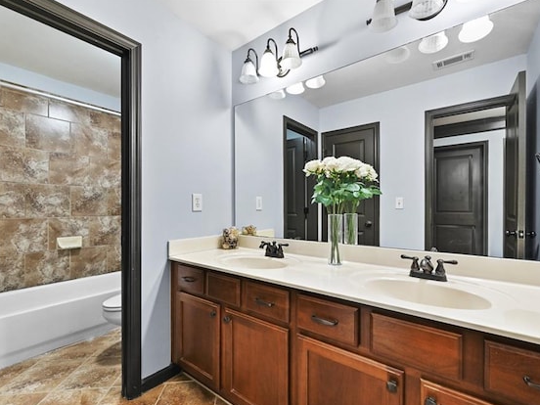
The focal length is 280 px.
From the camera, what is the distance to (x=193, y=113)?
6.66ft

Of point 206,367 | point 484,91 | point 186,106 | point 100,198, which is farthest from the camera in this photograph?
point 100,198

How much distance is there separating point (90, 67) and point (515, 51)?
3000 millimetres

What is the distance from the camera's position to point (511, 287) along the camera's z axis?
1068mm

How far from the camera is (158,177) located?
181 centimetres

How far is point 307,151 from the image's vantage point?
6.29ft

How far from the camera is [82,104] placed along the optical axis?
2.89 m

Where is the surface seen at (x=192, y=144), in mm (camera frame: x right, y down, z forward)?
(-557, -419, 2016)

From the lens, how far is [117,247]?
3.15m

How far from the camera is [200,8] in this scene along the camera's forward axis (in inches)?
72.7

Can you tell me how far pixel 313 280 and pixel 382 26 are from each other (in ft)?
4.29

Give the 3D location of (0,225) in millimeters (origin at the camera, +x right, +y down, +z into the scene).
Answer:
(-2246, 193, 2389)

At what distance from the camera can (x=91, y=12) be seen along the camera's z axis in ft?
4.98

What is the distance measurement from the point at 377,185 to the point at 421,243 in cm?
39

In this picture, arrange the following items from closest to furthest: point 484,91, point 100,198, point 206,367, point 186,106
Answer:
point 484,91 < point 206,367 < point 186,106 < point 100,198

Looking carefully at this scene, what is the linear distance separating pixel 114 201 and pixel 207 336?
2222 millimetres

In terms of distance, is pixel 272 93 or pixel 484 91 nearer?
pixel 484 91

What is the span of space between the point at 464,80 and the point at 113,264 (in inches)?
136

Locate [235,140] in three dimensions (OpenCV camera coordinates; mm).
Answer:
(-285, -516, 2311)

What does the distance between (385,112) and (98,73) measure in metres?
2.55

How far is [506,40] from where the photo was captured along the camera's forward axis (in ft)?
3.93

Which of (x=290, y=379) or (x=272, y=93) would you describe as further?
(x=272, y=93)
